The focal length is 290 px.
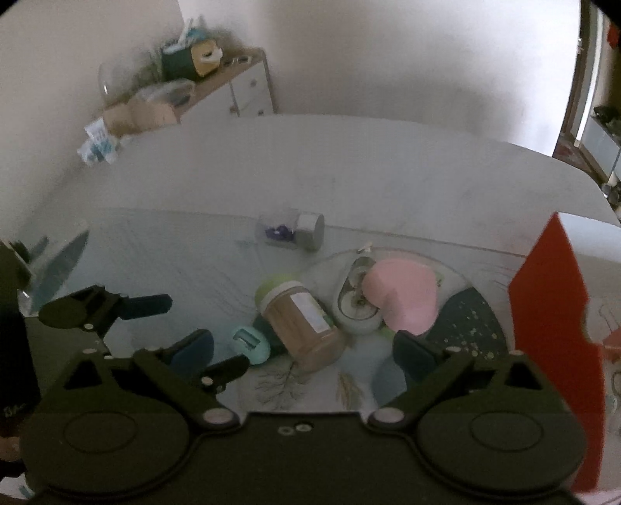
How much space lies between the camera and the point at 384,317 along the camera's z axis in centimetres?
22.0

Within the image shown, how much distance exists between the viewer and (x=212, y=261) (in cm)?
27.7

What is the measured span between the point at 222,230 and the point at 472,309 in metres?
0.26

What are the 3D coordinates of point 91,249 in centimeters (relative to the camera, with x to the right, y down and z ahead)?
(-29.1, -1.5, 30.2)

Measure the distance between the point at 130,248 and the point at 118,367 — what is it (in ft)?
0.93

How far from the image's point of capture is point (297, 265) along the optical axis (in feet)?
0.88

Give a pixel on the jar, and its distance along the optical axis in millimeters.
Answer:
(307,330), 199 millimeters

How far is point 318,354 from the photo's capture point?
19.6 cm

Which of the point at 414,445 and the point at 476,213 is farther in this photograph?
the point at 476,213

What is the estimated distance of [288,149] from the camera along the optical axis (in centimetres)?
40.3

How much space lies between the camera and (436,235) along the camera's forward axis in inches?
11.10

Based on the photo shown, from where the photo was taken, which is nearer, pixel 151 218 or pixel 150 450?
pixel 150 450

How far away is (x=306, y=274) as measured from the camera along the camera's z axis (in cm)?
26.0

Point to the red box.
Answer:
[551, 311]

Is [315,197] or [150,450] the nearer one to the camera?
[150,450]

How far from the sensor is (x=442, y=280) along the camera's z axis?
248 mm

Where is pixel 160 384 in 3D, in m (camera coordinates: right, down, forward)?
(-0.039, 0.032, 0.063)

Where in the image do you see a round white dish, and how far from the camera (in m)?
(357, 307), 0.231 m

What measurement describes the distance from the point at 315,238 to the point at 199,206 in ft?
0.54

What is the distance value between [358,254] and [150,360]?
220 millimetres
